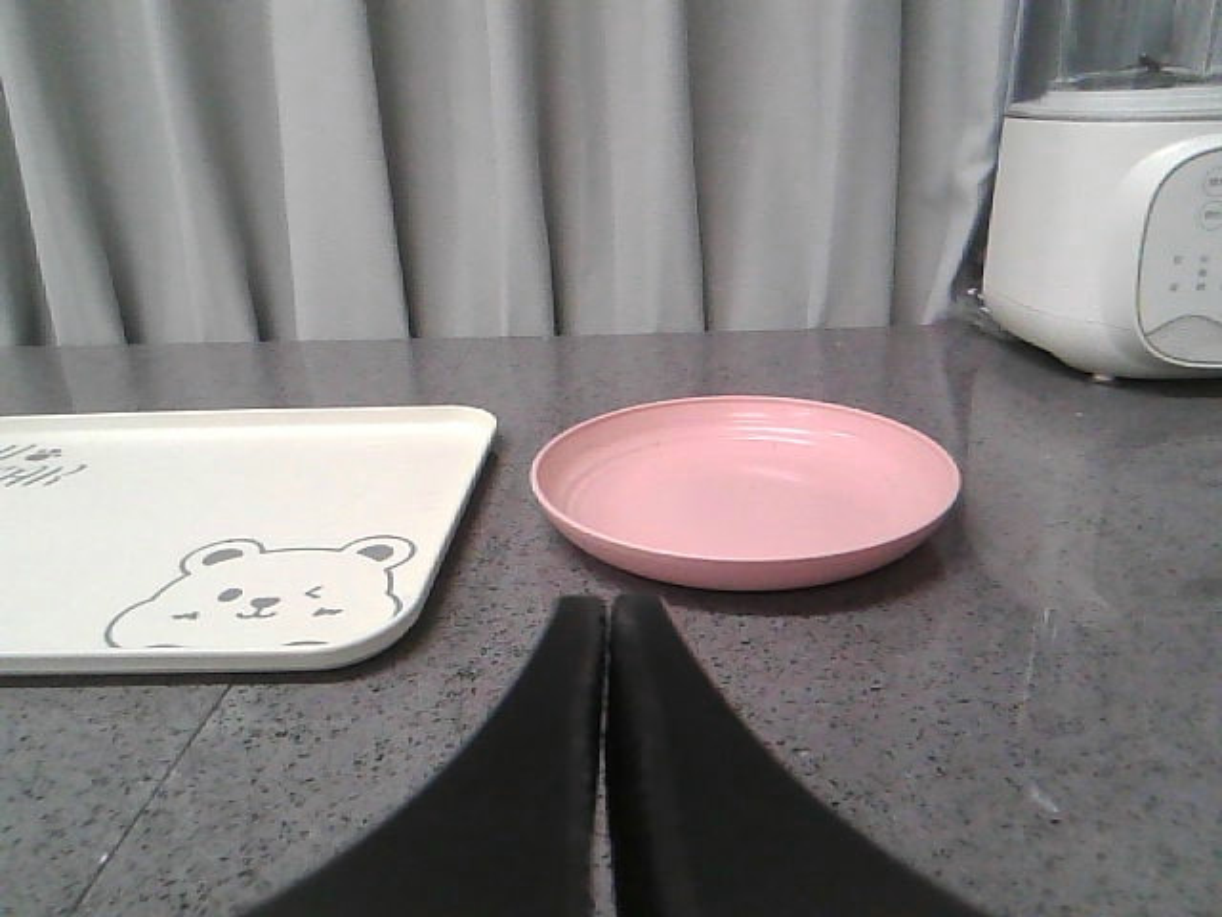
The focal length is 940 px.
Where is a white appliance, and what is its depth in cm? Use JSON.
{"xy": [1104, 228], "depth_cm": 57.8}
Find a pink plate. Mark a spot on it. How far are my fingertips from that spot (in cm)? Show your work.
Where the fingertips would meet: pixel (611, 664), depth ≈ 12.0 cm
Pink plate: pixel (728, 491), depth ≈ 47.4 cm
Forward = object depth − fingertip depth = 47.4 − 12.0 = 35.4 cm
Right of the fingertips ≈ 5.9 cm
Down from the fingertips ≈ 0.1 cm
Straight-line distance = √(forward² + right² + down²) = √(35.4² + 5.9² + 0.1²) = 35.9 cm
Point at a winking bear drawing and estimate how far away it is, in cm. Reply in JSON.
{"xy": [239, 597], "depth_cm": 39.8}
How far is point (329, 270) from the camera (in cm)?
80.4
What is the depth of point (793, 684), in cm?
33.4
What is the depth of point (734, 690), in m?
0.331
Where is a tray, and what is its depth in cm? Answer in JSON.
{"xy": [176, 539], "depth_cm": 45.4}
